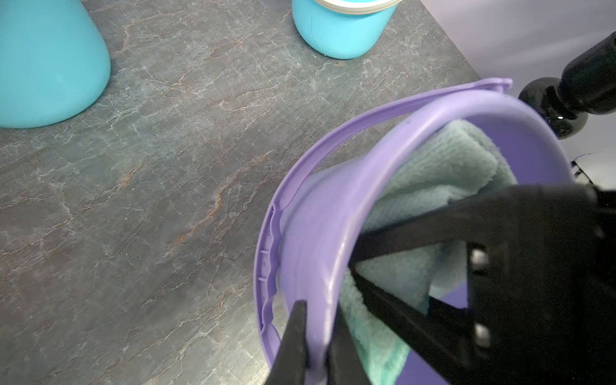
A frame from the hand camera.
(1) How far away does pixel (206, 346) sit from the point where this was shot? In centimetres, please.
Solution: roughly 23.9 cm
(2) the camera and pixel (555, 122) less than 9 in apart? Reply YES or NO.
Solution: NO
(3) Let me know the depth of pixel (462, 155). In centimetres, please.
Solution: roughly 8.5 cm
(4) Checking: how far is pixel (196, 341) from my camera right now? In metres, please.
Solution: roughly 0.238 m
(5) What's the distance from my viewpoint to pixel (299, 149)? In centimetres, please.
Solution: roughly 33.5 cm
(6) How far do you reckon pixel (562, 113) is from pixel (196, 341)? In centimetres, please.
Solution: roughly 59.4 cm
